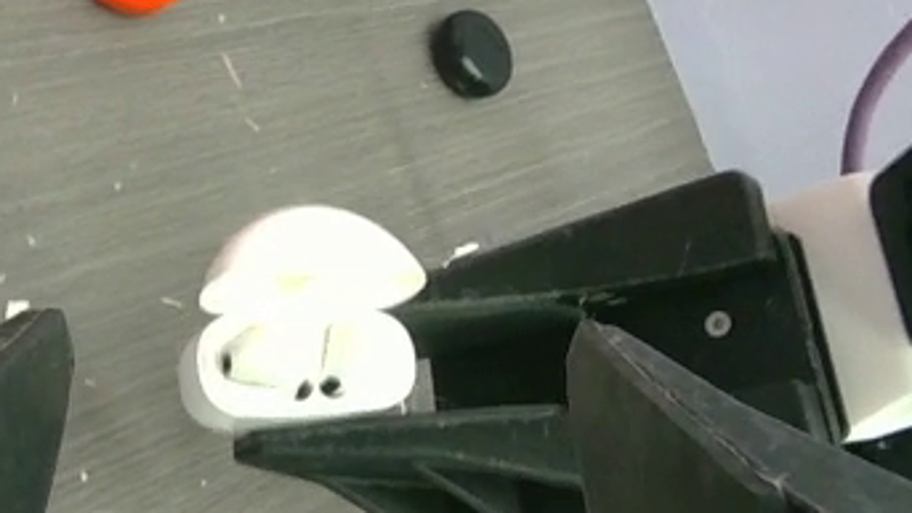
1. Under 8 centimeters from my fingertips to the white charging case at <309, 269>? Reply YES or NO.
YES.
